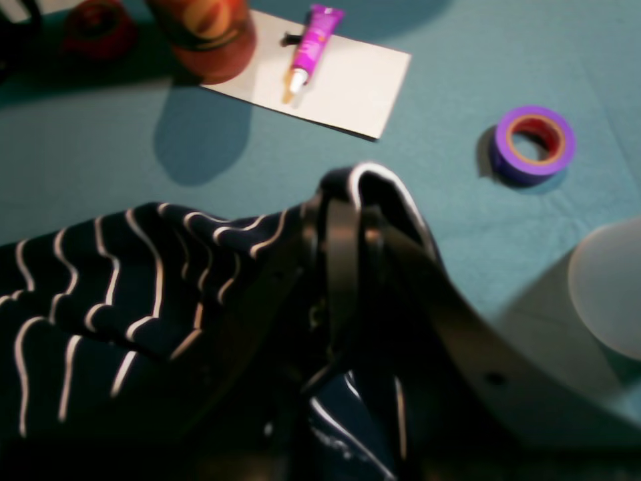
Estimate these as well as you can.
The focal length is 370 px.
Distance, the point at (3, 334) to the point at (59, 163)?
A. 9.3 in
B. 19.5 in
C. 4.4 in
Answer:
C
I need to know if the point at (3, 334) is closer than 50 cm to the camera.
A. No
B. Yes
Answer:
B
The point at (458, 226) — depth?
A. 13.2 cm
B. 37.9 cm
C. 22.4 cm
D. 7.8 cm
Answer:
C
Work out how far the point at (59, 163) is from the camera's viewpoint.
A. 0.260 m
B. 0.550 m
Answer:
A
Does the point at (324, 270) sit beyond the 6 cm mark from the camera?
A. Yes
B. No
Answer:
A
